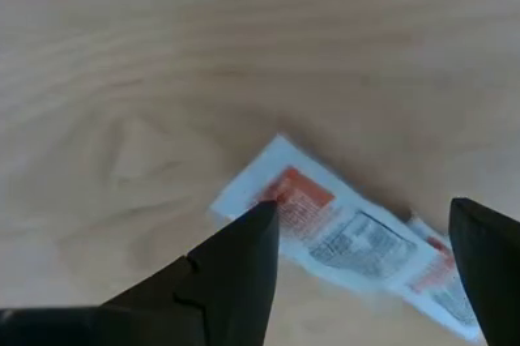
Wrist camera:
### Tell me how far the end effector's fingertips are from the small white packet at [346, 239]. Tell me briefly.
The distance separating the small white packet at [346, 239] from the fingertips is 1.6 centimeters.

